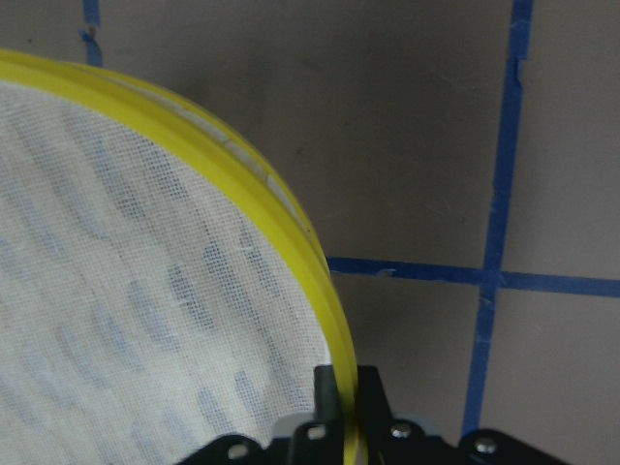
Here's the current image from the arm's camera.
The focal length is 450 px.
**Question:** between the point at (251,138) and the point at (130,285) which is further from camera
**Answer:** the point at (251,138)

